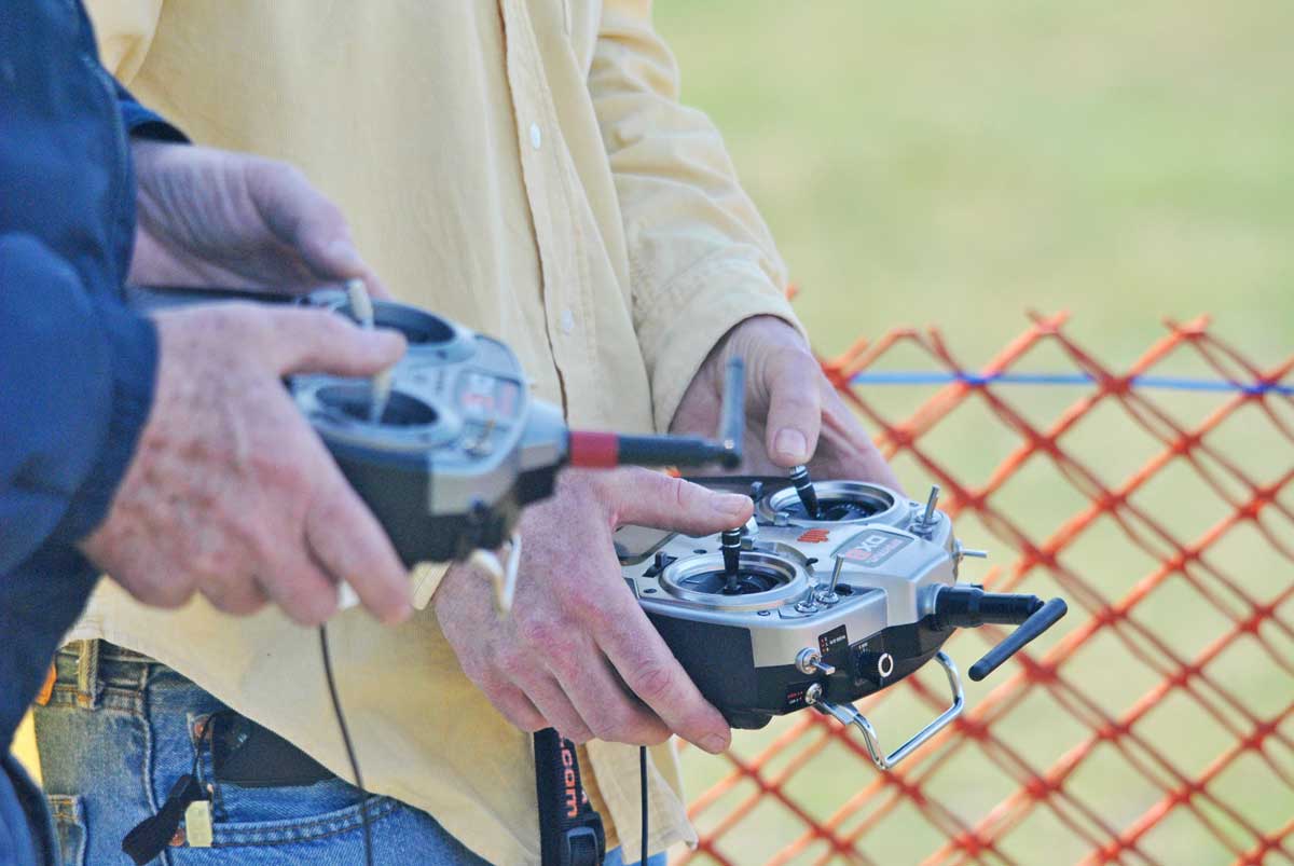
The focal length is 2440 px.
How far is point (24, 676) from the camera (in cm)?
76.3
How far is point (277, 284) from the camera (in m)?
0.89
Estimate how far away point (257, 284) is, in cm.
89.4
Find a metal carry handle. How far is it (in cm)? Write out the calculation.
Position in the image: (920, 736)
Endpoints: (841, 724), (964, 698)
Size in pixels = √((964 − 841)² + (724 − 698)²) = 126 px
Physical size ≈ 5.0 cm
Depth = focal length × physical size ÷ size in pixels = 2440 × 5.0 ÷ 126 = 96.8 cm
